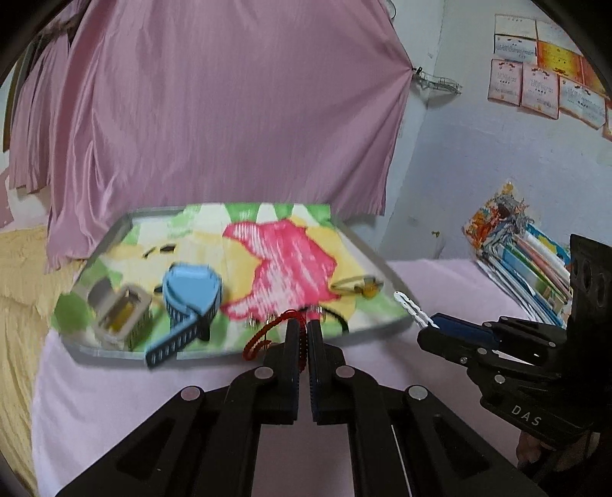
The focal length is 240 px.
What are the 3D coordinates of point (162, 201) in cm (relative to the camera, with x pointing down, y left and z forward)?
(-24.3, 52.1, 74.0)

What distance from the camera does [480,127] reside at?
0.76 metres

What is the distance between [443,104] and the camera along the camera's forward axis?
0.93 metres

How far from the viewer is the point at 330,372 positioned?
3.15 inches

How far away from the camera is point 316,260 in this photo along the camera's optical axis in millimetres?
326

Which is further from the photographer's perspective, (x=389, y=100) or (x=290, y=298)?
(x=389, y=100)

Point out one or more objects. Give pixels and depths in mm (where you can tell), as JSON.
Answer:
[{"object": "tray", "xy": [115, 354], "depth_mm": 115}, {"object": "red cord bracelet", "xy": [259, 335]}]

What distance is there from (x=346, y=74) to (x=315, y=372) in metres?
1.13

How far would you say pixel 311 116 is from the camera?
0.85m

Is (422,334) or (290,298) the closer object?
(422,334)

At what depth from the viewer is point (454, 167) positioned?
3.204 feet

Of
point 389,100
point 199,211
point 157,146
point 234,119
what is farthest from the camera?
point 389,100

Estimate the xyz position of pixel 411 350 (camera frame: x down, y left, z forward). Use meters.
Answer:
(0.091, -0.119, 0.225)

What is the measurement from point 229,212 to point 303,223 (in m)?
0.12

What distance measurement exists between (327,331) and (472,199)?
1132 mm

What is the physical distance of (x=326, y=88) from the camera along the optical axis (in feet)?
2.58

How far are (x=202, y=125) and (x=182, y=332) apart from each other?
855mm

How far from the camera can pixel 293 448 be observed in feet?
0.42
